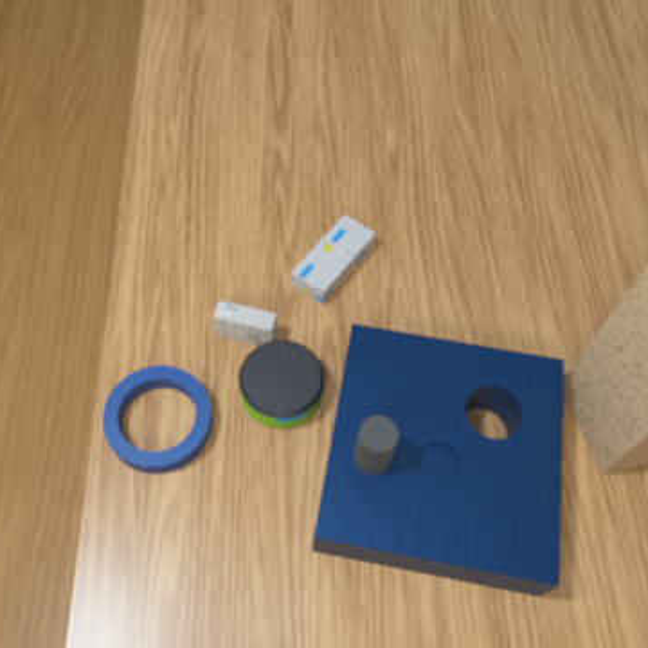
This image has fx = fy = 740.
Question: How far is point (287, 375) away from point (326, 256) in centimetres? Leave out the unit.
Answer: 15.2

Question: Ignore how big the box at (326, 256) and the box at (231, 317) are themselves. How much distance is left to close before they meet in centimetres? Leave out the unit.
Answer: 5.6

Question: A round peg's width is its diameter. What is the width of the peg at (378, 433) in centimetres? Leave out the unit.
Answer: 3.2

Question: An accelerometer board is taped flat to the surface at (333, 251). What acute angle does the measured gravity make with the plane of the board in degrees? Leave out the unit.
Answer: 90

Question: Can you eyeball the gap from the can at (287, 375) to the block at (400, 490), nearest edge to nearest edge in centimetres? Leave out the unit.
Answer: 1.6

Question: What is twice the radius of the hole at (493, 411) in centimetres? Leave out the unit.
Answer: 5.3

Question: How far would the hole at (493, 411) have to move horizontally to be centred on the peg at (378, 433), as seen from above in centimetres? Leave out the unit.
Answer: 12.3

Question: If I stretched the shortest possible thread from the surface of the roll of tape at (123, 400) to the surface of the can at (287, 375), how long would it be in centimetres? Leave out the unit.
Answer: 3.1

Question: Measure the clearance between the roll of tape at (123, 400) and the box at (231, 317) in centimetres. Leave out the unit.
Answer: 5.9

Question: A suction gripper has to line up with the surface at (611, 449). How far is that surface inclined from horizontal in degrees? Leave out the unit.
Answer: 90

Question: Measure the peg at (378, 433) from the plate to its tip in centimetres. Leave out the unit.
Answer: 6.0

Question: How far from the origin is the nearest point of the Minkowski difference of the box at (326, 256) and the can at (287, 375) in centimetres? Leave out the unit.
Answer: 6.7

